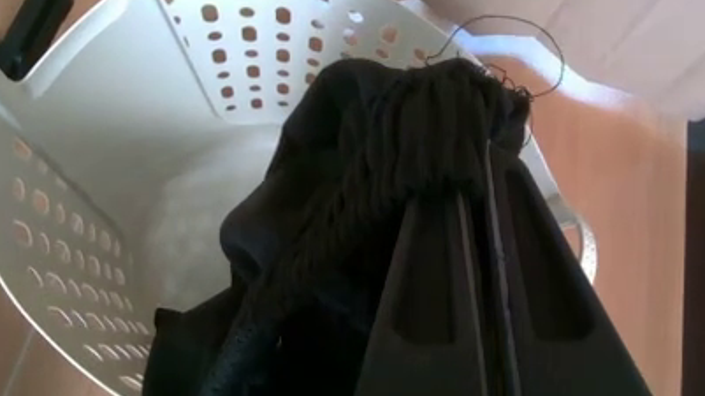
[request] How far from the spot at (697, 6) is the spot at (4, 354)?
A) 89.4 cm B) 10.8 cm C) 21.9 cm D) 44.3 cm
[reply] A) 89.4 cm
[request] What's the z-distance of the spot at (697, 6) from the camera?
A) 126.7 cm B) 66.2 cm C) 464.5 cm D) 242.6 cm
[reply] B) 66.2 cm
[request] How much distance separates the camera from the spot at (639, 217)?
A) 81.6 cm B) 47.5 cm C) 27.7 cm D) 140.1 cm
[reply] A) 81.6 cm
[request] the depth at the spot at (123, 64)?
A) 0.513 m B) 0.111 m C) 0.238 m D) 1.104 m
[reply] A) 0.513 m
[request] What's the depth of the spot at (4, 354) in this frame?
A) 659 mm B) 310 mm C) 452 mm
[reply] A) 659 mm
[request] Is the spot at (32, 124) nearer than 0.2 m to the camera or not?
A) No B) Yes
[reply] A) No
